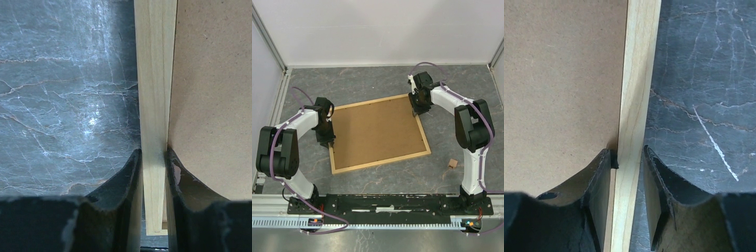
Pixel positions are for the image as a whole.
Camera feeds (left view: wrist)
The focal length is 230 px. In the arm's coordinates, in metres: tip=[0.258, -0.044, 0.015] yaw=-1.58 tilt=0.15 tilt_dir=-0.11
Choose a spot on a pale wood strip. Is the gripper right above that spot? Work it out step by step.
Pale wood strip: at (156, 79)
Going straight down, the gripper lands at: (154, 154)
Error right in the image ≈ 0.001 m
Error up in the image ≈ 0.056 m
Image right, in the arm's axes = (cos(yaw), sin(yaw)) = (cos(-1.58), sin(-1.58)) = (-0.009, -1.000)
Image up, in the arm's axes = (-sin(yaw), cos(yaw)) = (1.000, -0.009)
Move = error right * image right + error up * image up = 0.001 * (-0.009, -1.000) + 0.056 * (1.000, -0.009) = (0.056, -0.002) m
New position = tip + move = (0.258, -0.044) + (0.056, -0.002) = (0.314, -0.046) m
Length of the move = sqrt(0.056^2 + (-0.002)^2) = 0.056 m
Lined up (within 0.02 m)? 0.056 >= 0.02, so no
